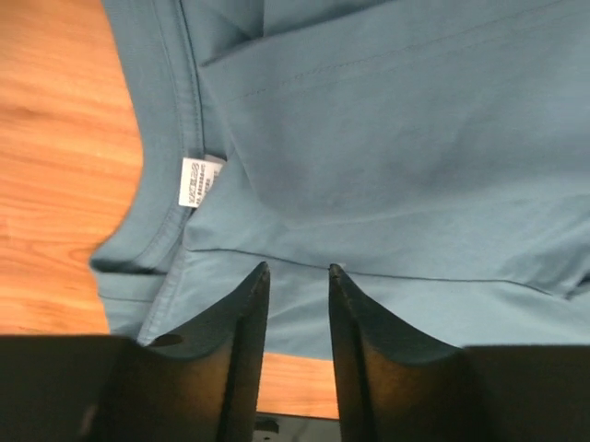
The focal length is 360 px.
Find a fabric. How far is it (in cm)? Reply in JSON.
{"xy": [402, 140], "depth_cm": 16.6}
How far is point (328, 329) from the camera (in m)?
0.254
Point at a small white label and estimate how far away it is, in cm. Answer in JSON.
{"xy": [199, 174], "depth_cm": 17.0}
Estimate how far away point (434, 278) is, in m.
0.221
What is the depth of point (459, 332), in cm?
25.9
